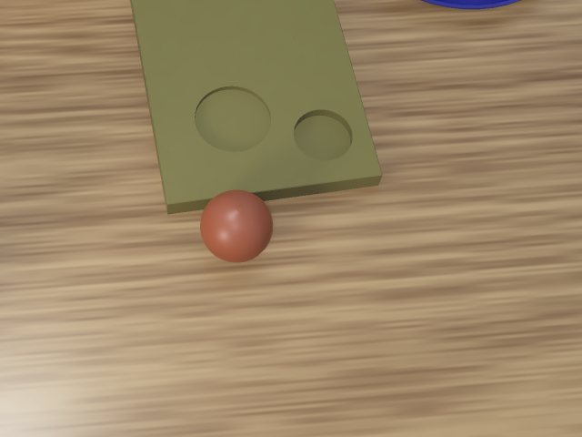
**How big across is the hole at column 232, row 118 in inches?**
2

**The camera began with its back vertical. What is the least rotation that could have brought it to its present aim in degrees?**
63

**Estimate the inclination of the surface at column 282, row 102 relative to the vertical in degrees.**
90

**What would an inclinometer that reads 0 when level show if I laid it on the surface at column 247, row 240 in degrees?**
51

